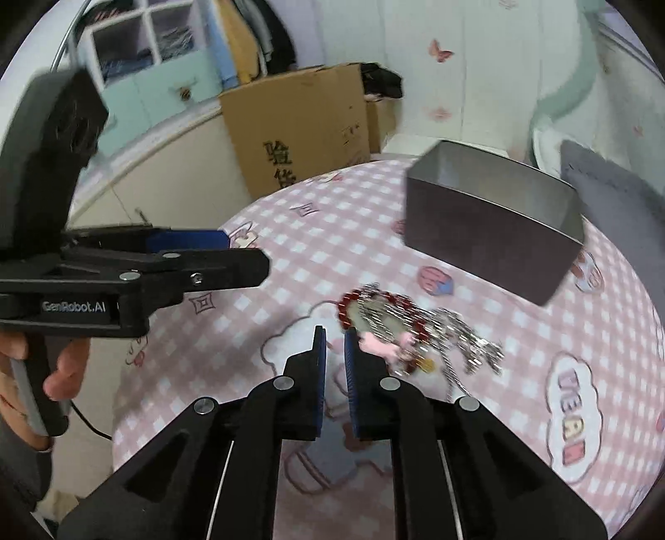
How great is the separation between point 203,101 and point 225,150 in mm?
252

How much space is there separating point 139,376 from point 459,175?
0.347 m

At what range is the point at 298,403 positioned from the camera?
0.240 ft

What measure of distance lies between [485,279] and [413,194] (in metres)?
0.087

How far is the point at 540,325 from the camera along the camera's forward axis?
139 mm

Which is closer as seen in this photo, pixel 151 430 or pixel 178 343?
pixel 151 430

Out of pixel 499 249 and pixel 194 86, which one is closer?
pixel 499 249

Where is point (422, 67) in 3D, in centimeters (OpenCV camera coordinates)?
(44.6, -99.5, 90.2)

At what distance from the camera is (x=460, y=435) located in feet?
0.179

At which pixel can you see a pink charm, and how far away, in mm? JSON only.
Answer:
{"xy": [376, 346], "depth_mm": 156}

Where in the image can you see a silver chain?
(469, 338)

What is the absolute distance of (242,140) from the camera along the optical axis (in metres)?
0.835

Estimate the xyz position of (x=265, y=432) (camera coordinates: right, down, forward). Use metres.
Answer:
(-0.018, 0.043, 0.058)

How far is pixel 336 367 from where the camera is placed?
151mm

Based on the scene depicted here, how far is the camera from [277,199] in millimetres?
291

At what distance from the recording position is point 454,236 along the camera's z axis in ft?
0.564

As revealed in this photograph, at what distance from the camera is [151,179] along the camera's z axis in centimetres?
64.1

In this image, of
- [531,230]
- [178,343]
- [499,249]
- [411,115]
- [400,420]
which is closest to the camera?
[400,420]

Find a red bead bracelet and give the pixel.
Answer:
[376,299]

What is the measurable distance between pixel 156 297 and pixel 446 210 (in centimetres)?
17.3
